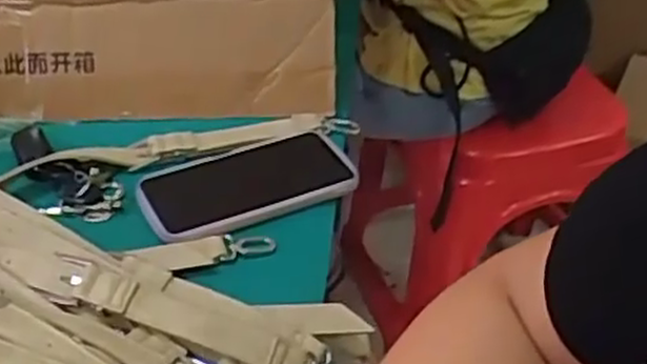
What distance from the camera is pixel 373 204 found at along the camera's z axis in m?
1.668

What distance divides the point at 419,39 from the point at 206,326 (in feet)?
2.060

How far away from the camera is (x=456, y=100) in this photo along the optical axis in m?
1.072

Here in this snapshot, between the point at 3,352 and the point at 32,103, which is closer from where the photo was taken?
the point at 3,352

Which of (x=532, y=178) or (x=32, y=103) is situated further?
(x=532, y=178)

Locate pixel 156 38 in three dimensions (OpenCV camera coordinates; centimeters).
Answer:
(-15.4, -13.2, 72.5)

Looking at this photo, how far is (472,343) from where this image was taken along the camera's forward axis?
1.193 feet

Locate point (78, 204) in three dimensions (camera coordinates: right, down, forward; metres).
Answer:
(-0.195, 0.018, 0.617)

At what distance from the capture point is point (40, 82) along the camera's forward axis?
72.5 cm

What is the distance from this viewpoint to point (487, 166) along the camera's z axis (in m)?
1.155

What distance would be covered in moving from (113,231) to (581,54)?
779 mm

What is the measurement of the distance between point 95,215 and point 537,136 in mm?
736

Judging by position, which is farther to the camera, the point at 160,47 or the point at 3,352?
the point at 160,47

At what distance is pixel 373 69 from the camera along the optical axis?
1.106 metres

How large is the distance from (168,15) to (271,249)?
25.5 cm

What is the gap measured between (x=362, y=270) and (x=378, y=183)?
19.1cm

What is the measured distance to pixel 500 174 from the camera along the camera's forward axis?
1161mm

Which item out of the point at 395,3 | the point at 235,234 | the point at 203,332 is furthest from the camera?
the point at 395,3

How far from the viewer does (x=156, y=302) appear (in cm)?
49.1

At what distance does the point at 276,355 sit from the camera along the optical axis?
482 millimetres

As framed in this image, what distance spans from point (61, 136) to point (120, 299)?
286 mm

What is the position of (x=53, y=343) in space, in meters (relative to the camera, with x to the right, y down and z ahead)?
(-0.148, 0.088, 0.420)

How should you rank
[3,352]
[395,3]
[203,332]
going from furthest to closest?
[395,3] → [203,332] → [3,352]
